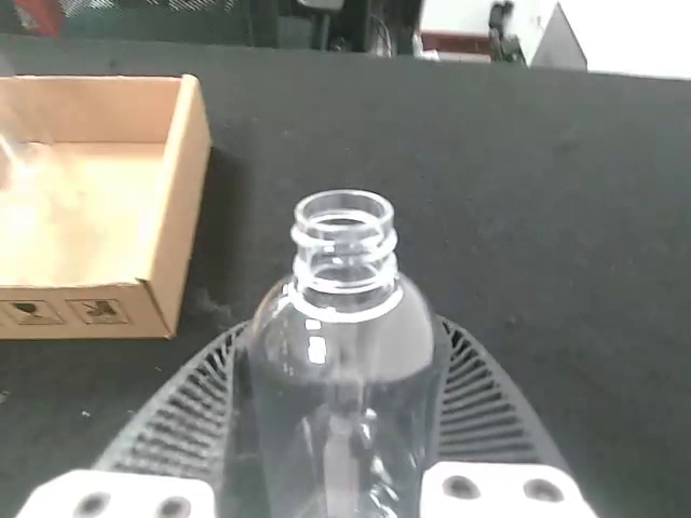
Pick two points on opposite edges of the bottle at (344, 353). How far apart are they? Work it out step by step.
Physical size ≈ 4.4 cm
Edge pixels: (248, 353), (447, 353)
Size in pixels = 447 - 248 = 199 px
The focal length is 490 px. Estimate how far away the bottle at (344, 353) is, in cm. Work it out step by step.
Depth = focal length × physical size / size in pixels = 490 × 4.4 / 199 = 10.8 cm
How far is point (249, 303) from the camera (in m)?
0.257
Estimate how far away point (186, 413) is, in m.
0.096
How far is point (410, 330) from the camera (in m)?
0.104
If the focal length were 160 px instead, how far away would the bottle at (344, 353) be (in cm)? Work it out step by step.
Depth = focal length × physical size / size in pixels = 160 × 4.4 / 199 = 3.5 cm
